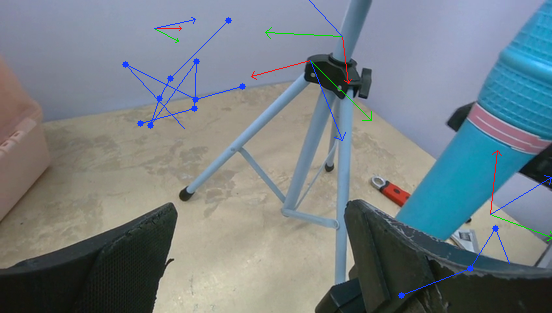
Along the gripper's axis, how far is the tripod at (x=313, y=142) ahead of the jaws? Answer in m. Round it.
0.17 meters
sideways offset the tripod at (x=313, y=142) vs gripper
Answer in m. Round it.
0.05 meters to the right
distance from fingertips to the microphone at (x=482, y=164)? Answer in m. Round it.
0.11 meters
